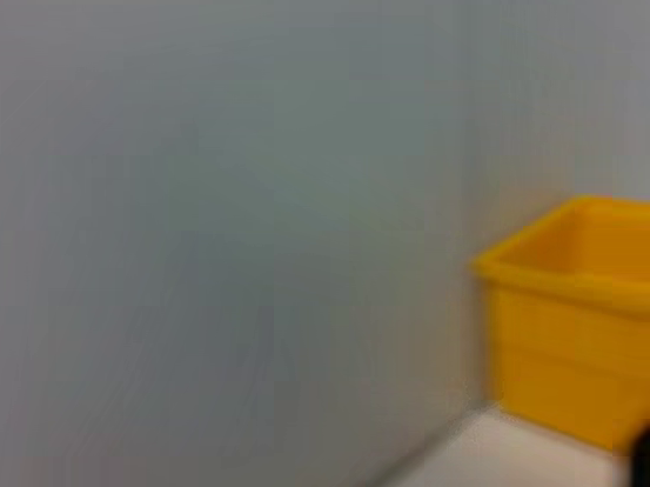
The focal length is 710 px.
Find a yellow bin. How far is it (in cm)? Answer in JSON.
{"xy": [568, 282], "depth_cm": 43.0}
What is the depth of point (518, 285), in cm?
45.6
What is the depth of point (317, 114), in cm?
36.2
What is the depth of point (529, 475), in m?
0.450
